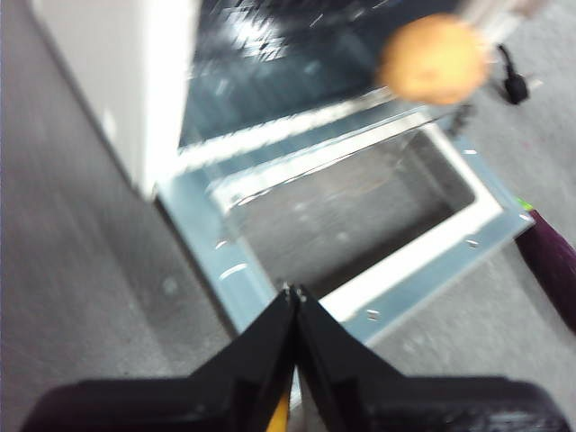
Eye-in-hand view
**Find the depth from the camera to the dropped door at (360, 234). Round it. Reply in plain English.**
The depth of the dropped door at (360, 234) is 36 centimetres.

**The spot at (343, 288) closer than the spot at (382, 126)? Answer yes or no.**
Yes

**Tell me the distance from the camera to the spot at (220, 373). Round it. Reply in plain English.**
The image puts the spot at (220, 373) at a depth of 8 centimetres.

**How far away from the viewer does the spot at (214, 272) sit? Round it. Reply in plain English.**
The distance from the camera to the spot at (214, 272) is 25 centimetres.

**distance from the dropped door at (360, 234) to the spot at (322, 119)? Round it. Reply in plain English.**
Between the dropped door at (360, 234) and the spot at (322, 119), the distance is 11 centimetres.

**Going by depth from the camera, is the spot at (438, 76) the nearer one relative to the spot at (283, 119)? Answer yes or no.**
Yes

